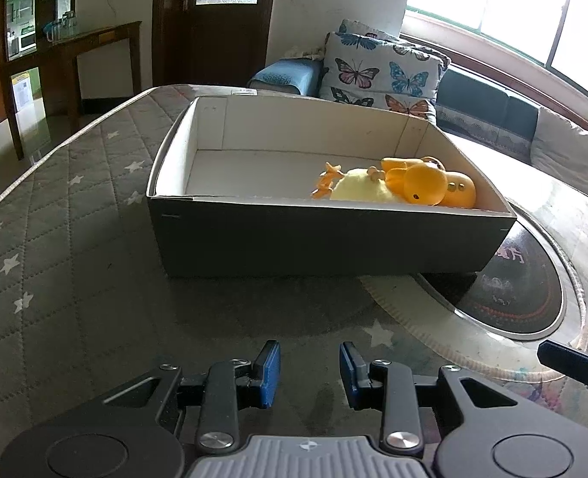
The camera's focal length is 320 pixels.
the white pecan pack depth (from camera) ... Not visible
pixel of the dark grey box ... (x=329, y=244)
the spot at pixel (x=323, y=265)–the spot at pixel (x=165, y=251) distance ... 11.0 cm
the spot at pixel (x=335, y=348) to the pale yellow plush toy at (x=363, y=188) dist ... 11.8 cm
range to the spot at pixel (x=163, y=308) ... 20.1 cm
